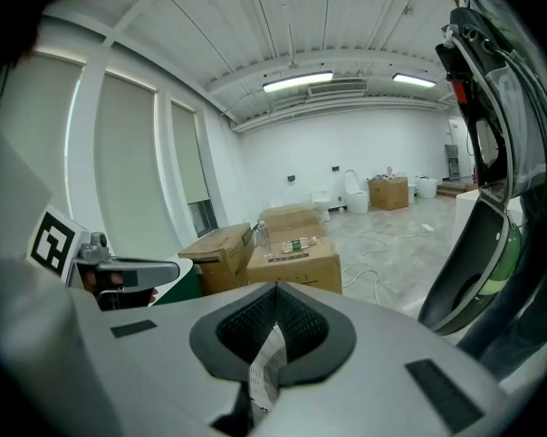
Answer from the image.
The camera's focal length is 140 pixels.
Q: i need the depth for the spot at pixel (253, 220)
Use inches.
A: 125.6 in
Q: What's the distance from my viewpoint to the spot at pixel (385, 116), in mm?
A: 2231 mm
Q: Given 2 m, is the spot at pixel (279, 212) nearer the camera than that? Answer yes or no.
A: yes
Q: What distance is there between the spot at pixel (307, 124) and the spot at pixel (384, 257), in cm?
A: 308.8 cm
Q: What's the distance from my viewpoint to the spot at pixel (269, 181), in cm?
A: 323.1 cm
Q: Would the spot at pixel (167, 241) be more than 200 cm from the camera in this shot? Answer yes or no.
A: no
